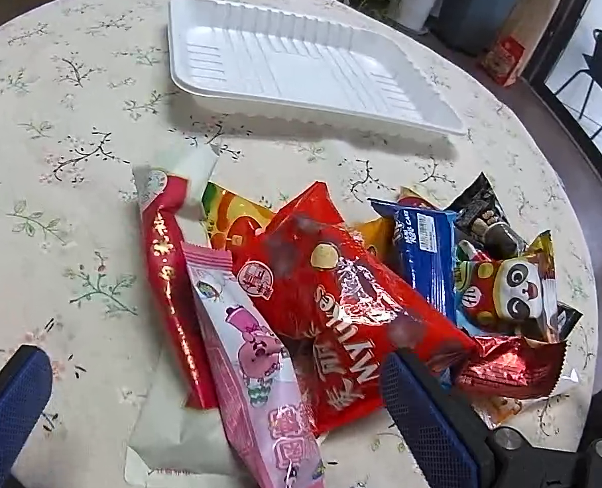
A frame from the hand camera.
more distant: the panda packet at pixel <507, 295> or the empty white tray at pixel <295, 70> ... the empty white tray
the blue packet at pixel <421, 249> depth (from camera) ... 0.216 m
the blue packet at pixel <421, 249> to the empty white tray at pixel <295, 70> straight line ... 0.241 m
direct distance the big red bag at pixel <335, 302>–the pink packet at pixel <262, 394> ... 0.045 m
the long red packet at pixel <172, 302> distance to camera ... 0.156 m
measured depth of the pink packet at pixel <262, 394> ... 0.147 m
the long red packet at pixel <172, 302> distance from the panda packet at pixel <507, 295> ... 0.171 m
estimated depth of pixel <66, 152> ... 0.229 m
